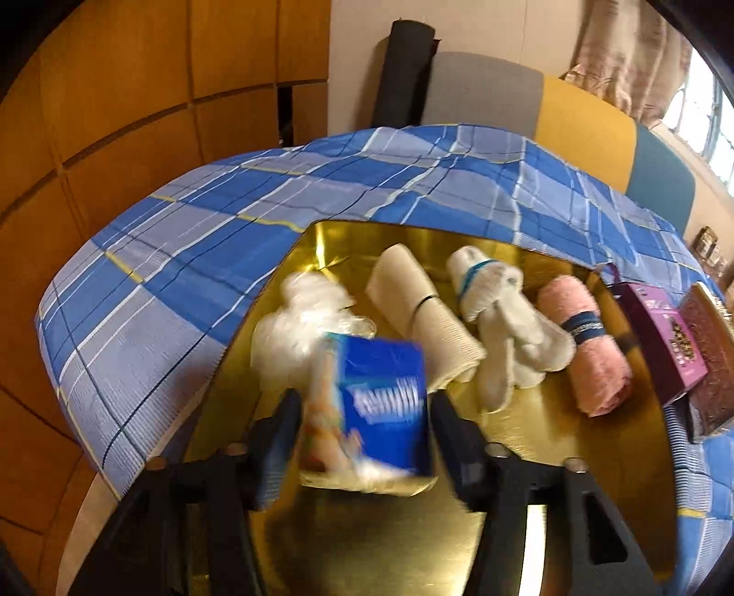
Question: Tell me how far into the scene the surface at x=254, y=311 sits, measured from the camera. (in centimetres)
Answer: 15.5 centimetres.

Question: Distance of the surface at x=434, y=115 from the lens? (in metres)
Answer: 0.742 metres.

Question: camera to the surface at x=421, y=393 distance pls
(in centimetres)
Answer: 11.0 centimetres.

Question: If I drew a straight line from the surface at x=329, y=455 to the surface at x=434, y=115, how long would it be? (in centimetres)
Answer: 101.1 centimetres.

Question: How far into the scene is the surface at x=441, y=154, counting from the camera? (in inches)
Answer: 20.5 inches.

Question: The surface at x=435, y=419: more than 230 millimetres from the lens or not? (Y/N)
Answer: N.

